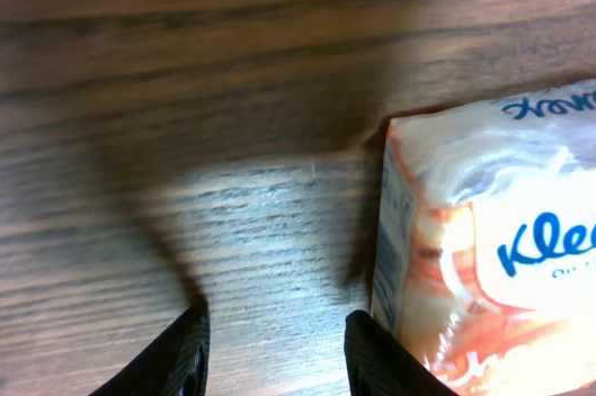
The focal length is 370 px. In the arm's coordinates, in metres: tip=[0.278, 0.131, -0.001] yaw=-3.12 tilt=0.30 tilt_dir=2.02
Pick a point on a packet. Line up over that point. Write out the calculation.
Packet: pixel (510, 271)
Spot straight below the gripper: (277, 308)
Error right in the picture: about 0.037 m
Error up in the picture: about 0.038 m
Picture right, in the arm's axes = (cos(yaw), sin(yaw)) = (cos(-3.12), sin(-3.12)) = (-1.000, -0.022)
Picture up, in the arm's axes = (-sin(yaw), cos(yaw)) = (0.022, -1.000)
Move = error right * picture right + error up * picture up = 0.037 * (-1.000, -0.022) + 0.038 * (0.022, -1.000) = (-0.036, -0.039) m
Goal = tip + move = (0.278, 0.131) + (-0.036, -0.039) = (0.242, 0.092) m
Distance to move = sqrt((-0.036)^2 + (-0.039)^2) = 0.053 m
Lined up before moving (within 0.02 m)? 0.053 >= 0.02, so no
